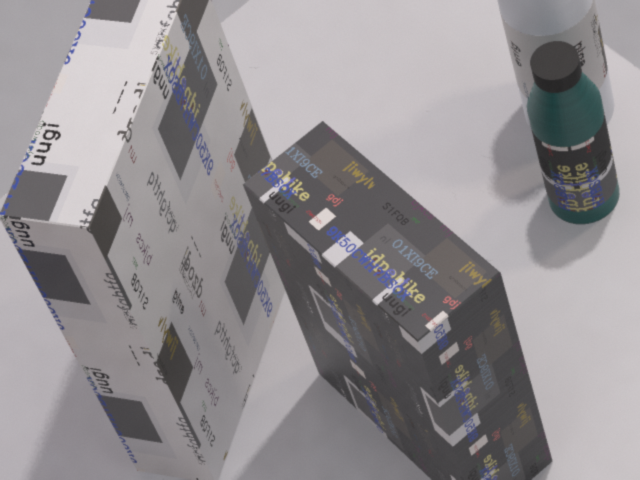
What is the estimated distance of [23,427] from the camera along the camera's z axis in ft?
5.393

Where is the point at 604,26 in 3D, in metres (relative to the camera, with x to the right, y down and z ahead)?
(0.319, -0.240, 2.855)

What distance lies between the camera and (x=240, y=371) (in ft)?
5.256

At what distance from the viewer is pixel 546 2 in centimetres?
156.5

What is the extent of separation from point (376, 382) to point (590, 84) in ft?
0.757

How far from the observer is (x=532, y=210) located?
165.6 centimetres

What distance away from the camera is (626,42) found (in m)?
2.835

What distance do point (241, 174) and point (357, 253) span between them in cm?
17.7

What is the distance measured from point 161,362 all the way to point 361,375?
0.126m

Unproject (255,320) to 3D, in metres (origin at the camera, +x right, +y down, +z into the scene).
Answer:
(-0.041, 0.051, 1.616)

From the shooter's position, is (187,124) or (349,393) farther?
(349,393)

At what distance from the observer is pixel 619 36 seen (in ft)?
9.325

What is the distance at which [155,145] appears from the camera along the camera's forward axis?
4.694ft

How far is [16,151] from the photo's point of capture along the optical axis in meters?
2.933

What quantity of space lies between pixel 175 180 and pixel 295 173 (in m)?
0.072

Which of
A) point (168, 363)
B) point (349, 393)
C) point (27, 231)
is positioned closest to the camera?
point (27, 231)

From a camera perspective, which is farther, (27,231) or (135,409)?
(135,409)
